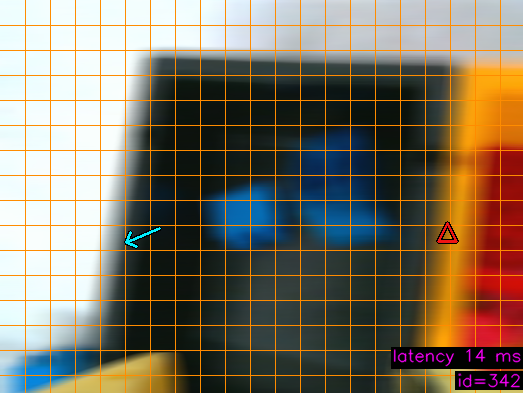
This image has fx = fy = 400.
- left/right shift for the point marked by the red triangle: Right: 52 mm.
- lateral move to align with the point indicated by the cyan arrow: Left: 62 mm.
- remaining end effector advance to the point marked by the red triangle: 47 mm.
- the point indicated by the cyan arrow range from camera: 158 mm.
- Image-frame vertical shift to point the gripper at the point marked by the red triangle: Up.
